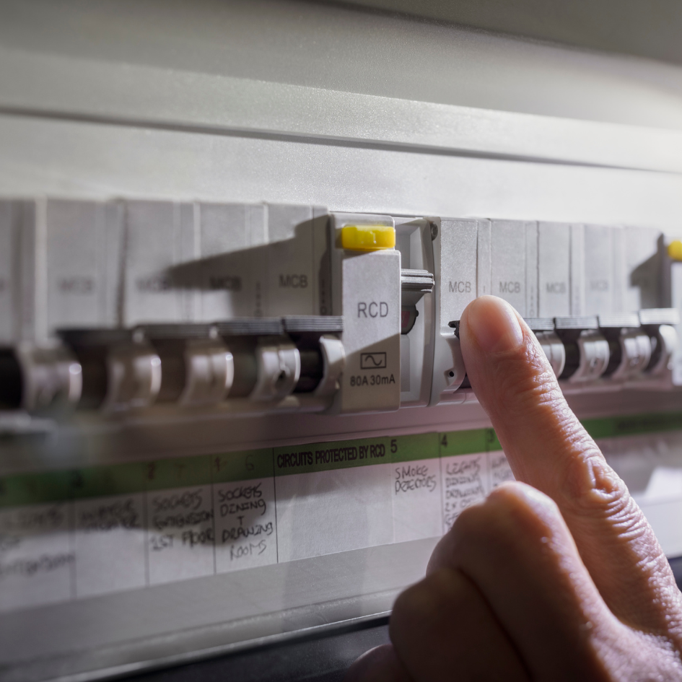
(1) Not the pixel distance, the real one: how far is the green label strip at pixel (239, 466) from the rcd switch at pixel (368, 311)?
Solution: About 6.2 cm
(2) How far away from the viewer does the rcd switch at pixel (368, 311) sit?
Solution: About 23.7 cm
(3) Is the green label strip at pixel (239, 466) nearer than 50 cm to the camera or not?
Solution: Yes
